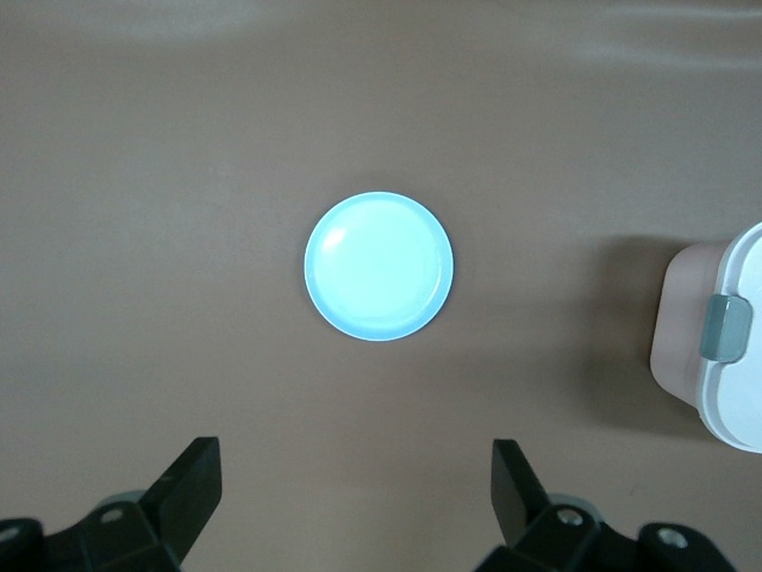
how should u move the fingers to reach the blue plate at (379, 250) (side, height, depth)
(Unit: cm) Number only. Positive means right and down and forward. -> 0.2, -7.6, 43.3
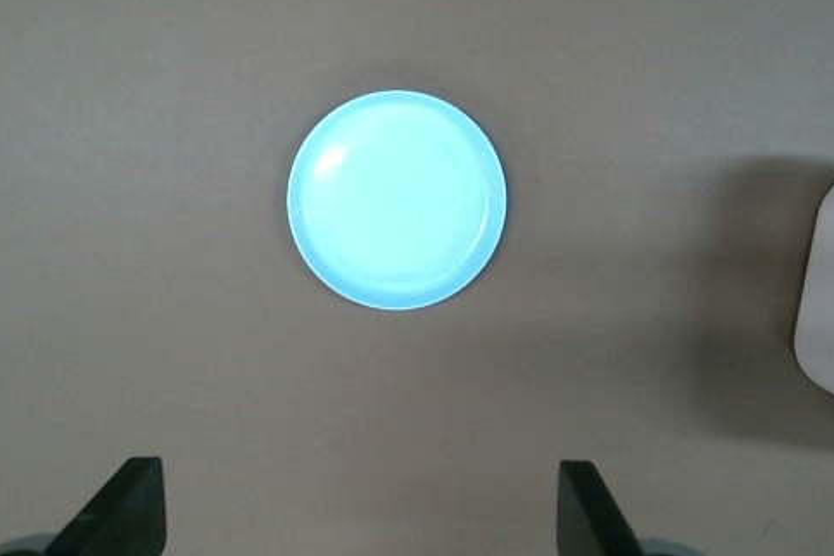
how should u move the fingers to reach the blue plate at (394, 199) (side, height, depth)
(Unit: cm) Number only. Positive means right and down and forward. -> 0.3, -6.5, 42.5
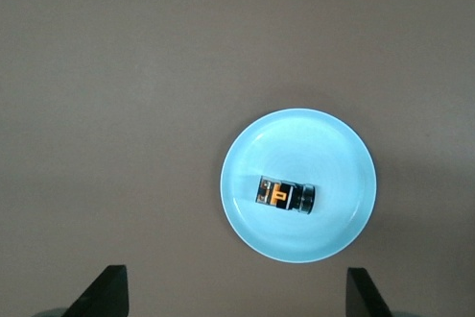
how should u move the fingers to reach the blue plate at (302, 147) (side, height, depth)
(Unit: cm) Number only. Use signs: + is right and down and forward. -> 6.2, -3.6, 29.7
